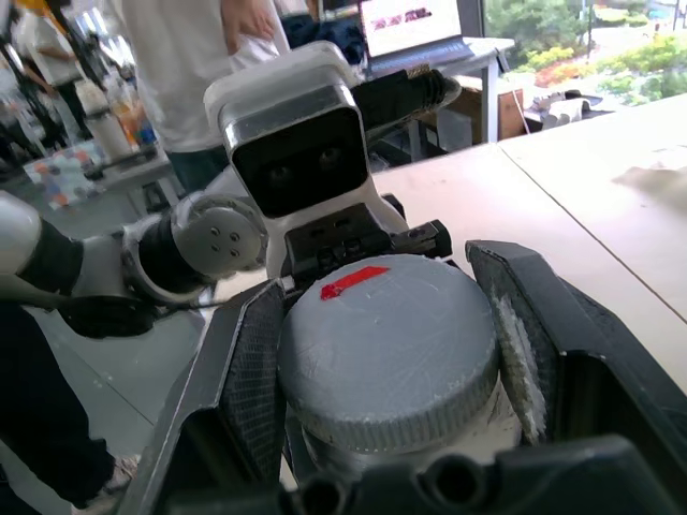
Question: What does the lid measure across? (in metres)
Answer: around 0.04 meters

